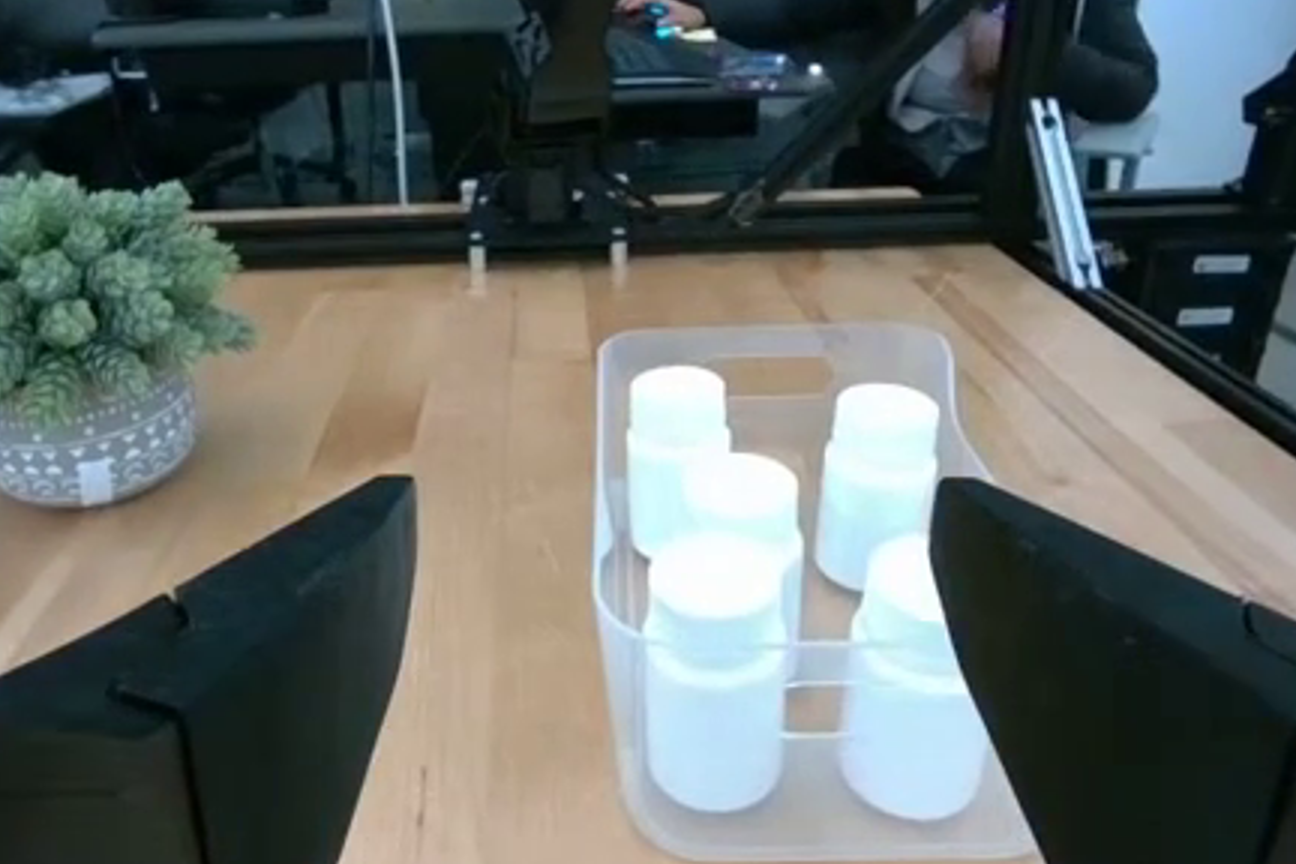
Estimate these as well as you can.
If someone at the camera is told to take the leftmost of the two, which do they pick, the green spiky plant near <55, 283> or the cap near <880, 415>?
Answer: the green spiky plant
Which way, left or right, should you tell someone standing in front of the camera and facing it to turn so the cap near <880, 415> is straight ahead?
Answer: left
